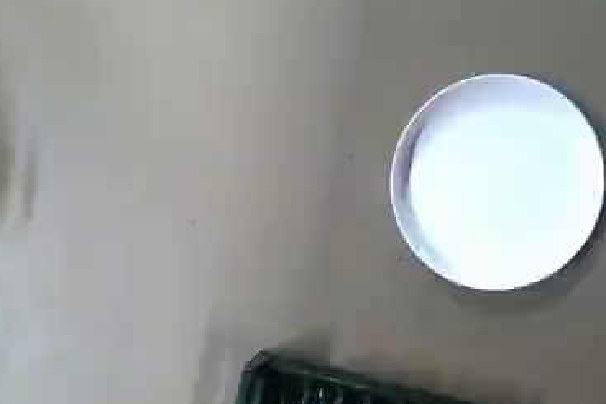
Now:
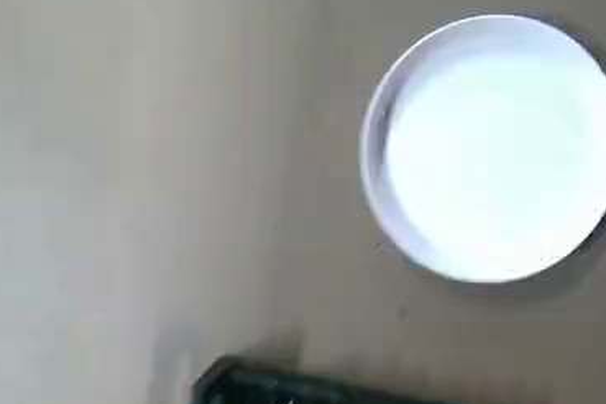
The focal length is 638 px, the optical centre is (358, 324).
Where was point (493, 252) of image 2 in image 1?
[497, 266]
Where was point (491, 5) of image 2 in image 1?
[498, 67]
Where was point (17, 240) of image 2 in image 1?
[94, 246]
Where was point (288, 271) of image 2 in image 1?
[324, 278]
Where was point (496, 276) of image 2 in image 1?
[500, 286]
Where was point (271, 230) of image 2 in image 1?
[311, 243]
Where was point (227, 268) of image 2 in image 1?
[272, 274]
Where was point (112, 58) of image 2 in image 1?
[187, 99]
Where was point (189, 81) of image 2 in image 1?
[250, 119]
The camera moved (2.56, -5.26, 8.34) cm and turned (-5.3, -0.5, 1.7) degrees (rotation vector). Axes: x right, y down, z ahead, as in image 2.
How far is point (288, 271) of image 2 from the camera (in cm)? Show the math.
Match in image 1: (324, 278)
Lens distortion: small
Without the rotation = (324, 278) rotated by (5.3, 0.5, -1.7) degrees = (327, 219)
Shift in y = 219 - 271 = -52 px
Pixels from centre = 219 - 324 = -105 px
Depth = (focal length · move down - pixels from centre · move ahead) / shift = (638 · (-5.26) - (-105) · 8.34) / (-52) = (-3355.88 - (-875.7)) / (-52) = -2480.18 / (-52) = 47.7 cm
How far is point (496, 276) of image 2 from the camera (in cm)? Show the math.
Match in image 1: (500, 286)
Lens distortion: small
Without the rotation = (500, 286) rotated by (5.3, 0.5, -1.7) degrees = (505, 222)
Shift in y = 222 - 276 = -54 px
Pixels from centre = 222 - 324 = -102 px
Depth = (focal length · move down - pixels from centre · move ahead) / shift = (638 · (-5.26) - (-102) · 8.34) / (-54) = (-3355.88 - (-850.68)) / (-54) = -2505.2 / (-54) = 46.4 cm
